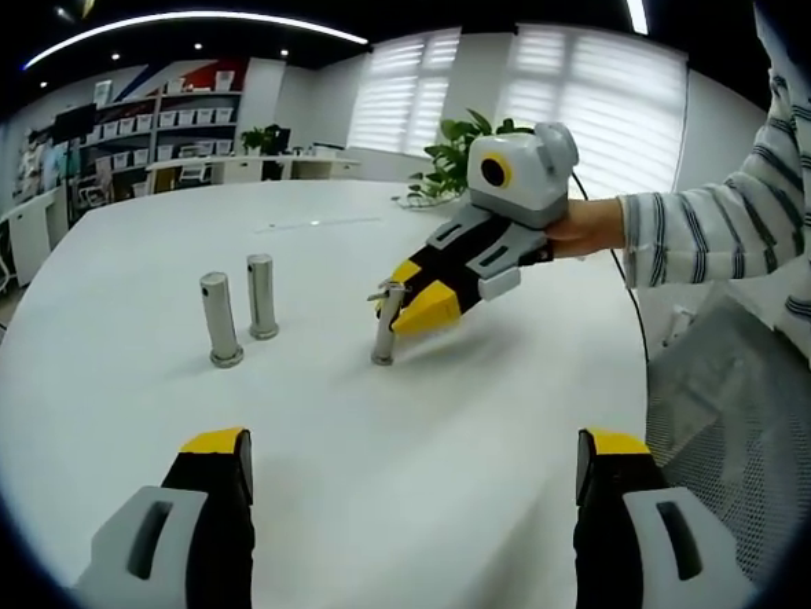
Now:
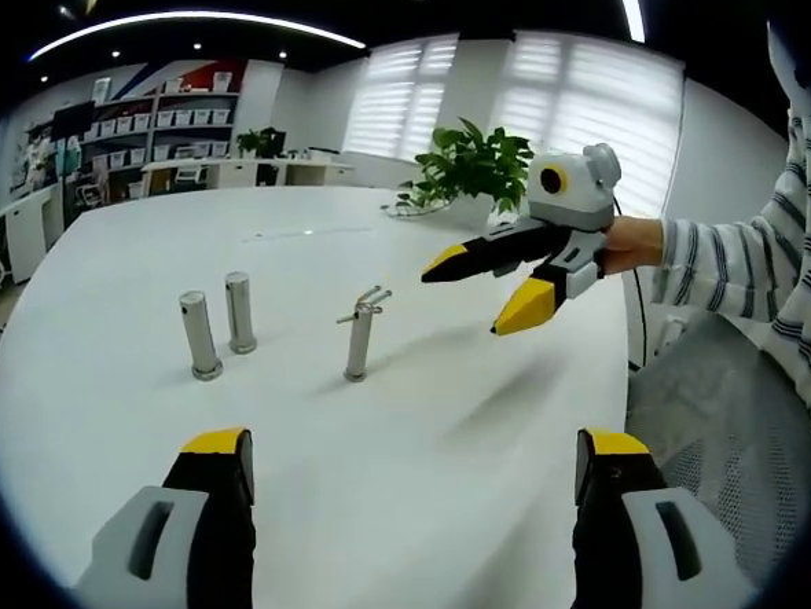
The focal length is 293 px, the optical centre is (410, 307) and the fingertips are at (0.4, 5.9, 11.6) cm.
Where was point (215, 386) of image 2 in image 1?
[235, 374]
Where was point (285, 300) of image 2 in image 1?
[304, 286]
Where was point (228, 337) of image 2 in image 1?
[249, 322]
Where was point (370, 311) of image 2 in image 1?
[401, 289]
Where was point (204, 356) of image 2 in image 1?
[224, 342]
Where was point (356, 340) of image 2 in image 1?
[385, 321]
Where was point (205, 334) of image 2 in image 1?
[226, 318]
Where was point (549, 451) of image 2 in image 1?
[558, 442]
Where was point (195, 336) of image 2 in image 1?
[216, 320]
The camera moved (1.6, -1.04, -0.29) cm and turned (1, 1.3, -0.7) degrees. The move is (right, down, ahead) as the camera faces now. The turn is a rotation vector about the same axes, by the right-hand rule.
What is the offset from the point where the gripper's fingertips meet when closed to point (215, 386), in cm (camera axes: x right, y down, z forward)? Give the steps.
In image 1: (235, 374)
Lens distortion: too large to triangulate
Depth by eye ≈ 17.4 cm
Right of the camera ≈ -14.3 cm
Down from the camera ≈ 5.9 cm
From the fingertips = (right, down, depth) - fingertips = (-14.3, 5.9, 17.4) - (0.4, 5.9, 11.6) = (-14.7, 0.0, 5.8) cm
Between the fingers? no
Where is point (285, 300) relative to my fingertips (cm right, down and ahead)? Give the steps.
In image 1: (304, 286)
Lens distortion: too large to triangulate
Depth by eye ≈ 29.9 cm
Right of the camera ≈ -13.6 cm
Down from the camera ≈ -0.7 cm
From the fingertips = (right, down, depth) - fingertips = (-13.6, -0.7, 29.9) - (0.4, 5.9, 11.6) = (-14.0, -6.6, 18.3) cm
Between the fingers? no
